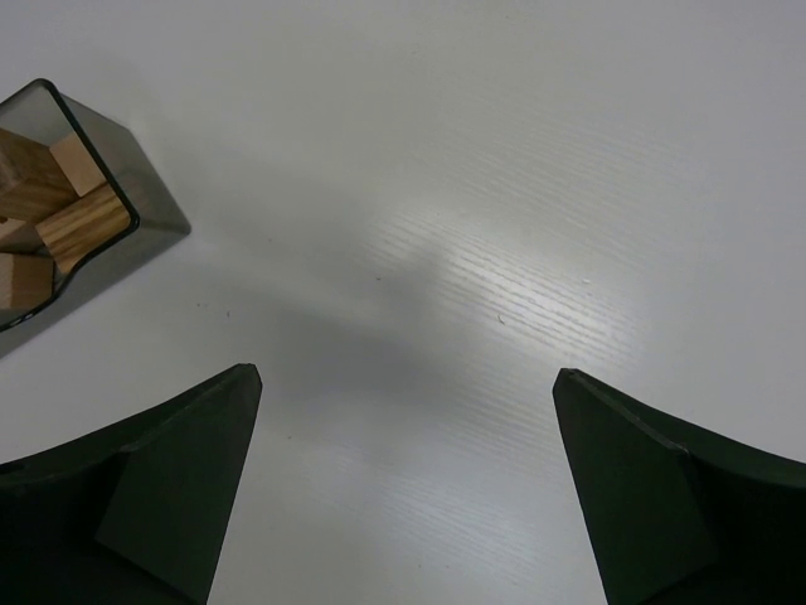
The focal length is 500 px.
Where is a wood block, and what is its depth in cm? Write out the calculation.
Location: (34, 188)
Edges: (38, 143), (38, 219)
Span in pixels = 219 - 143 = 76 px
Real span: about 3.9 cm
Depth = focal length * real span / span in pixels = 500 * 3.9 / 76 = 25.7 cm
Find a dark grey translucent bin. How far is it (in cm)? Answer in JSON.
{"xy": [40, 114], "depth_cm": 24.9}
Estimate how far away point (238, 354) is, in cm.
29.2
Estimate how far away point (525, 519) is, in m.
0.296
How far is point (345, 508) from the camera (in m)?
0.298
